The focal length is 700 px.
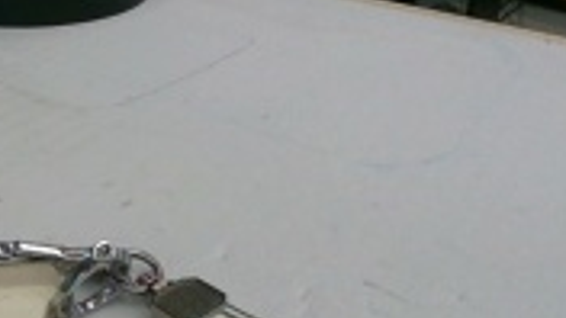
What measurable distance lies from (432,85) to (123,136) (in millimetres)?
155

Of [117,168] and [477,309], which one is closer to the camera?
[477,309]

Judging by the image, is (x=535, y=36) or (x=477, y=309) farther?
(x=535, y=36)

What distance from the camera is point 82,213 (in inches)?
9.16

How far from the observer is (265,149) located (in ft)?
0.923

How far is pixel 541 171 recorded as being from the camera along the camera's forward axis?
0.282 m

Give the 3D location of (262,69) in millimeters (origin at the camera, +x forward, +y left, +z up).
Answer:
(357, 11, 46)

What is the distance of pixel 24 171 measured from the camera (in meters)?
0.252

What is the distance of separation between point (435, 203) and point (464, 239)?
0.070 ft

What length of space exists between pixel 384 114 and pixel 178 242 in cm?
13.2

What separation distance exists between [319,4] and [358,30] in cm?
5.2

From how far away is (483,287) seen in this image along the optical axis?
0.713 ft

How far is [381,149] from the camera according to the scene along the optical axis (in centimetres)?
28.8

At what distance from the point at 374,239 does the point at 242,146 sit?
7.4 centimetres

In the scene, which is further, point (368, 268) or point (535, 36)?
point (535, 36)

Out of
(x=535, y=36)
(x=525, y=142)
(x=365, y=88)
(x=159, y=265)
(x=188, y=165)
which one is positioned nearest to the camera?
(x=159, y=265)

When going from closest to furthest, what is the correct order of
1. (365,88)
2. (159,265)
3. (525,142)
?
(159,265) → (525,142) → (365,88)

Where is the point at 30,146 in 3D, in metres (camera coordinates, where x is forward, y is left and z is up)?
(0.270, 0.101, 0.005)

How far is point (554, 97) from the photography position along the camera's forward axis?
0.346m

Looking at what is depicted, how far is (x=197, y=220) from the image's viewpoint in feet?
0.770

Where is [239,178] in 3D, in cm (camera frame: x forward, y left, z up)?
(26.2, 1.7, -0.7)

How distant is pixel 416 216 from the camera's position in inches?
9.77

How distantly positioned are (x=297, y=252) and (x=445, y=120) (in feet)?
0.401
